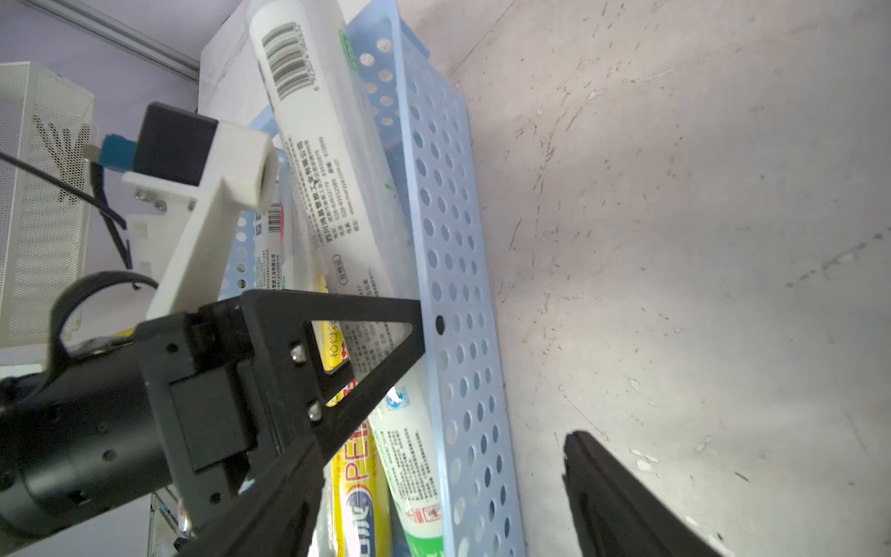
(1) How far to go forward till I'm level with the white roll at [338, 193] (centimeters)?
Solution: 8.5 centimeters.
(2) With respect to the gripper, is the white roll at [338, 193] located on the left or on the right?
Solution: Left.
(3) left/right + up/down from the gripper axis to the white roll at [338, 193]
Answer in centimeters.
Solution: Left: 5.0 centimeters and up: 5.3 centimeters.
